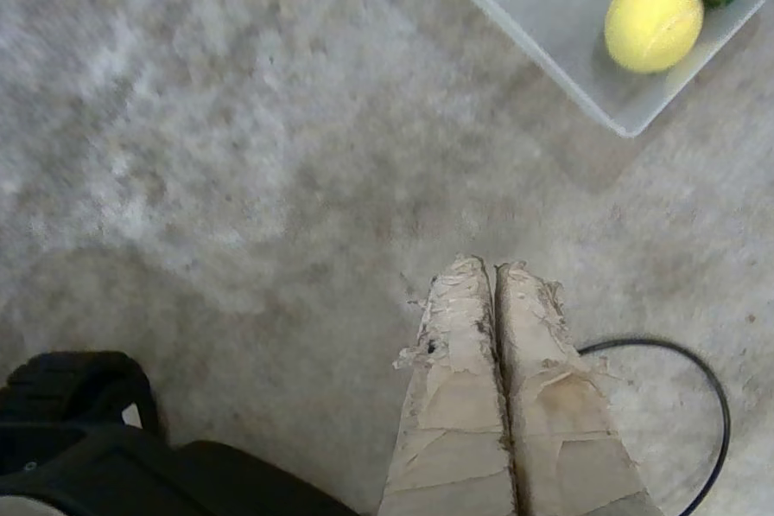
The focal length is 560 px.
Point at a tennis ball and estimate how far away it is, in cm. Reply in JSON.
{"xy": [652, 33], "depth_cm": 38.0}
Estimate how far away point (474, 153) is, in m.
0.460
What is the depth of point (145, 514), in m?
0.300
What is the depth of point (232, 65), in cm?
45.1
